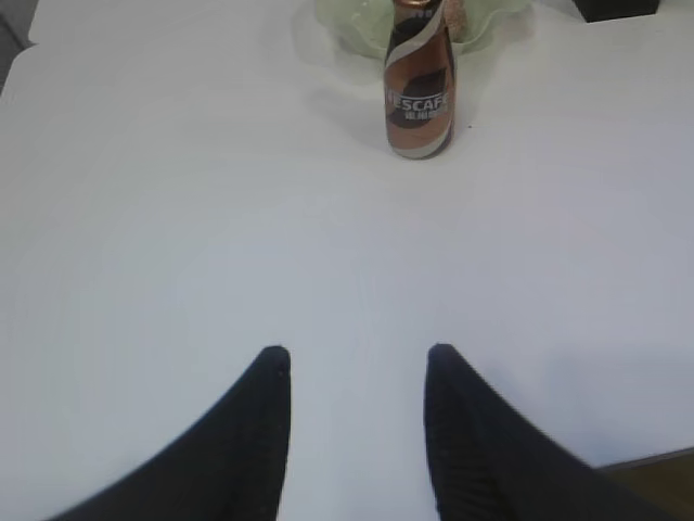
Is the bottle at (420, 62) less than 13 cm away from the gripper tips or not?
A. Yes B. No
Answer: B
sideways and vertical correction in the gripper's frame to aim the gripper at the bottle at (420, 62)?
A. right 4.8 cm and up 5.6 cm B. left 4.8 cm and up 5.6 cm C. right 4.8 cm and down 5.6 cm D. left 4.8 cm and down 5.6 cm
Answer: A
